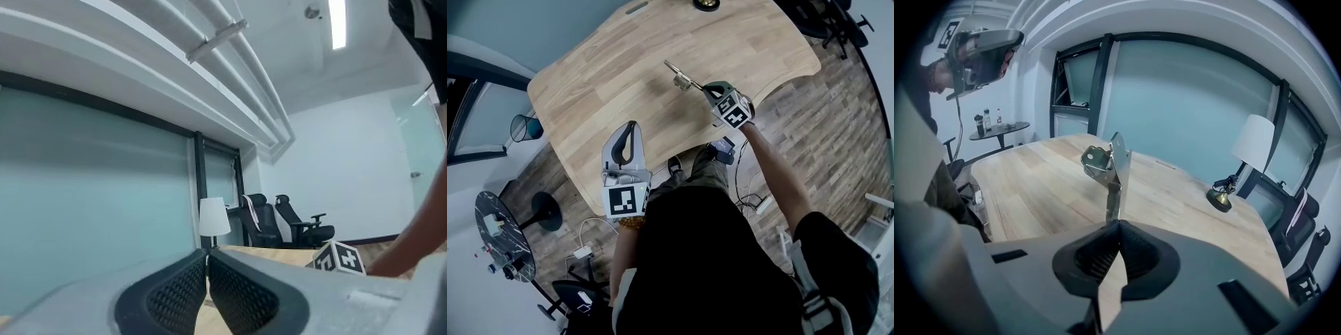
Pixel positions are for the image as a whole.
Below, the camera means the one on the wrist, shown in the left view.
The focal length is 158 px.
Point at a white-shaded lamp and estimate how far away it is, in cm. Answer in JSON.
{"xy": [213, 217], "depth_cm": 72.0}
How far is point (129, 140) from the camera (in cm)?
105.3
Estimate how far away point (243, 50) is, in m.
0.836
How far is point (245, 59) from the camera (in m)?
0.904
